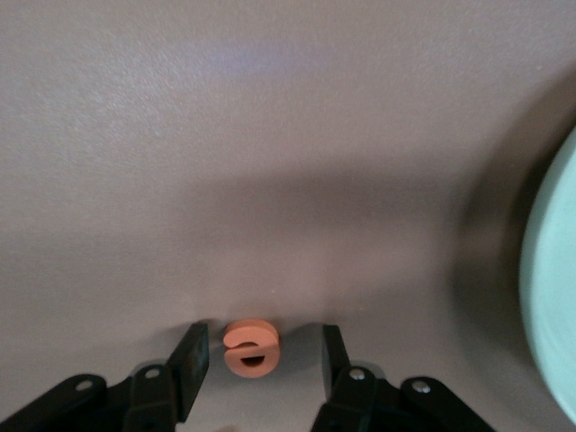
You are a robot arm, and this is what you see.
1. What's the distance to the spot at pixel (561, 40) from the camera position? [cm] Just the number.
13.9
2. What's the distance to the spot at pixel (154, 373) from the camera position? [cm] Just the number.
11.4
3. What's the distance to the spot at pixel (325, 21) from the camera position? [cm] Just the number.
13.5
4. What's the distance to the spot at pixel (62, 353) from the camera position? [cm] Just the number.
15.7
